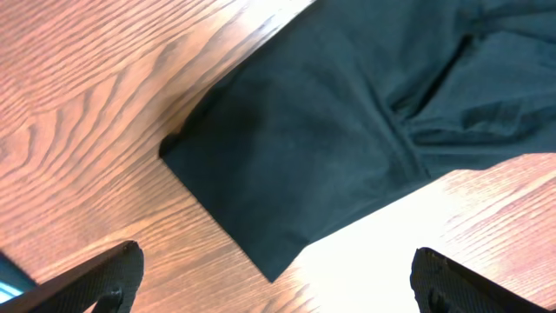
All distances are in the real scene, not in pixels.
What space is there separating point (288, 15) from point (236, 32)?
4.4cm

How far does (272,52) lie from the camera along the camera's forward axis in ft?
0.768

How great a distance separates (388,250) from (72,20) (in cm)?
36.7

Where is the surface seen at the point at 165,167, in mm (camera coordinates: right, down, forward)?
(-106, 9, 264)

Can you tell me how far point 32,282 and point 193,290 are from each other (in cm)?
16.7

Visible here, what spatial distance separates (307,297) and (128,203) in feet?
0.736

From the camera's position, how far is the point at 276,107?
249 millimetres

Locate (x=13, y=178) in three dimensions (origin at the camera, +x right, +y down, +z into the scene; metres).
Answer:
(-0.245, 0.020, 0.258)

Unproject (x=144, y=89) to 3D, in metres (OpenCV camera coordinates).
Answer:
(-0.114, -0.058, 0.239)

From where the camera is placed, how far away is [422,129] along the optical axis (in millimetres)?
256

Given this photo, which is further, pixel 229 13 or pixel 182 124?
pixel 182 124

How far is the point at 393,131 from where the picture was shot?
26.1cm

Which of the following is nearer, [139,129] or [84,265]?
[84,265]

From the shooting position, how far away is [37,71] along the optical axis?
0.229 m

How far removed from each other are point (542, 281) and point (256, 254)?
1.168 ft

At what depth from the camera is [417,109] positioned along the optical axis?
24.8cm

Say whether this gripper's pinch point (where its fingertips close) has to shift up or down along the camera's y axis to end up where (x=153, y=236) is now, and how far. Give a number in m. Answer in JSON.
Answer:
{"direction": "down", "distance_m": 0.047}

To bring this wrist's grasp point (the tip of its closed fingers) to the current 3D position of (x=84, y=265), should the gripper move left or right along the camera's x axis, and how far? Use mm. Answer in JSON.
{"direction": "left", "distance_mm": 50}

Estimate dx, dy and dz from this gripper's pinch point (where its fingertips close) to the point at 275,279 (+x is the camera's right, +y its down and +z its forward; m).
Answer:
(-0.003, 0.101, 0.216)

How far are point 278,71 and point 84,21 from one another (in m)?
0.157

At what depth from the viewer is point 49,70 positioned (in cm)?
22.9

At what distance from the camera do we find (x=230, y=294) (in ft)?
1.051

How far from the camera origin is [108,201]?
0.890 ft

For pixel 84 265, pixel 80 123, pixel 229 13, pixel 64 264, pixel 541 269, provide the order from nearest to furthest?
pixel 84 265
pixel 229 13
pixel 80 123
pixel 64 264
pixel 541 269

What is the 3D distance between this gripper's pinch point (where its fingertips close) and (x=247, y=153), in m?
0.173

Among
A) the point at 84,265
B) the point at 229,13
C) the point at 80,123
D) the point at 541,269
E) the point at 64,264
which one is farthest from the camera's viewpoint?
the point at 541,269

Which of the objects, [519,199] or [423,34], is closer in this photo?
[423,34]
